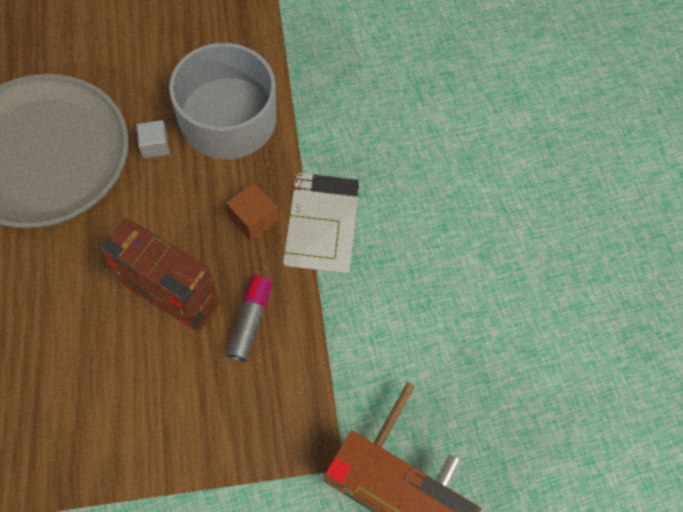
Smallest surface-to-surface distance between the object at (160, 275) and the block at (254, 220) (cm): 5.7
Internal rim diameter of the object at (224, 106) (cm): 7.9
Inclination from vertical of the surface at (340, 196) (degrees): 90
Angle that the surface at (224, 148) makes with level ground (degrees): 89
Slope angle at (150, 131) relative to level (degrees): 0
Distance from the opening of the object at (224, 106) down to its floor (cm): 4.4
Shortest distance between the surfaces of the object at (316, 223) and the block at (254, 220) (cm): 1.0
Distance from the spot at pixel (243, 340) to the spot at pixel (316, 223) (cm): 12.0
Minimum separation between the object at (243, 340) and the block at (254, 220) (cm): 3.4
